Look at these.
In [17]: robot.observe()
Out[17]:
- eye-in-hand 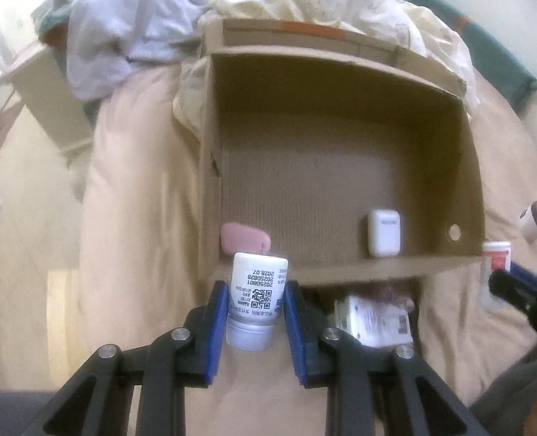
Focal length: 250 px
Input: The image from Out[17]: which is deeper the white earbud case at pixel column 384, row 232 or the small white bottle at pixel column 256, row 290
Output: The white earbud case
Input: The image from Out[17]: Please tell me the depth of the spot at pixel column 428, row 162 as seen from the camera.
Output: 279 mm
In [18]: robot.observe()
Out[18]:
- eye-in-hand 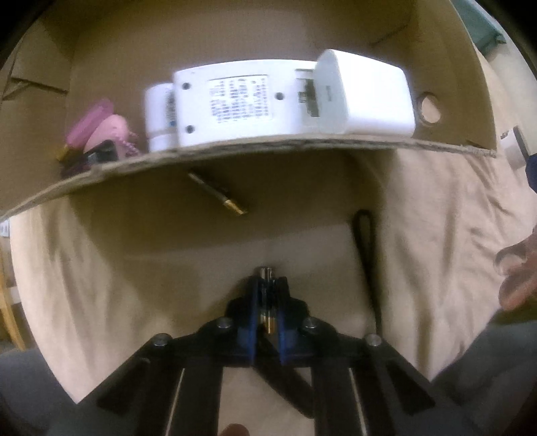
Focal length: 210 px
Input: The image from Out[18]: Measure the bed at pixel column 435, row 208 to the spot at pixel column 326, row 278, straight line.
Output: 116 mm
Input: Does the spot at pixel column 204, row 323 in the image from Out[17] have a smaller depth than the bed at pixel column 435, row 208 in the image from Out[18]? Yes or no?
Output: Yes
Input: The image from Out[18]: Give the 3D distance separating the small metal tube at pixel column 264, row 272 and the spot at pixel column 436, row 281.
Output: 142 mm
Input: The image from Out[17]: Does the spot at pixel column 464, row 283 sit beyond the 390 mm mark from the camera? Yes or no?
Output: No
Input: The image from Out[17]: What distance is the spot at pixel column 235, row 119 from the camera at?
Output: 270 mm
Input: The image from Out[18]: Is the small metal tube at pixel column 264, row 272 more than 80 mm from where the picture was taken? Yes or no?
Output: Yes
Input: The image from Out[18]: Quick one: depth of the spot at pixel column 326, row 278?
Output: 119 mm
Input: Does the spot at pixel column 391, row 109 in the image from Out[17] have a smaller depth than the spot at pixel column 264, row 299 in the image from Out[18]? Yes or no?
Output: No
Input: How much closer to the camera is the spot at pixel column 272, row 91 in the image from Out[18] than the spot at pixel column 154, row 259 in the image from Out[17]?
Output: 159 mm
